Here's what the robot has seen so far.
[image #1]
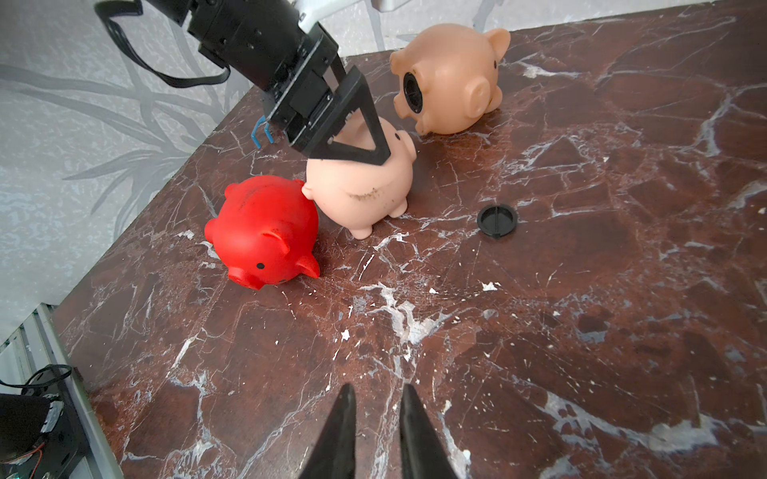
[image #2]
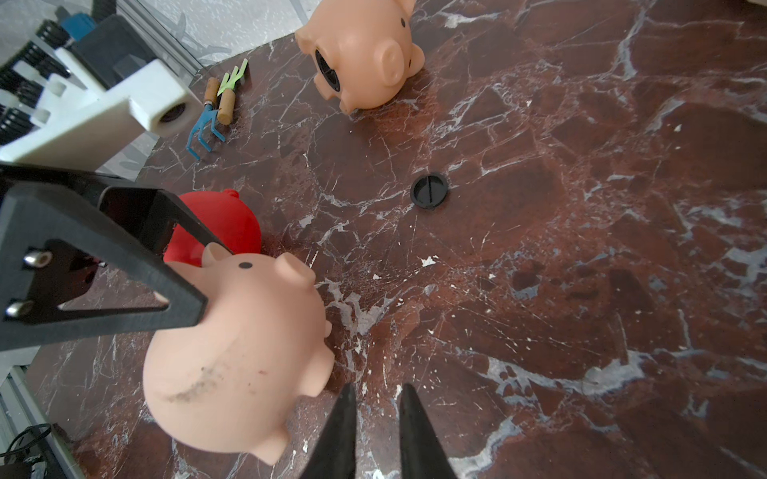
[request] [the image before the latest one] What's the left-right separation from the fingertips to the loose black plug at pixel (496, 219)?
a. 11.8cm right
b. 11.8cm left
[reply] a
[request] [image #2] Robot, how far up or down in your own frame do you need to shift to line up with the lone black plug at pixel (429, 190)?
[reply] 1.4cm up.
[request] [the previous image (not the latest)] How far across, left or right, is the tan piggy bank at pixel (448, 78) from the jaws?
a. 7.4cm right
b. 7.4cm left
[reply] a
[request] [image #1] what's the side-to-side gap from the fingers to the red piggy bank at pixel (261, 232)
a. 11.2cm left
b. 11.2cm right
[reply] a
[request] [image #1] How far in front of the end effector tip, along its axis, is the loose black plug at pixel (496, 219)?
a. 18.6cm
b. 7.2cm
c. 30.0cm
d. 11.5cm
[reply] a
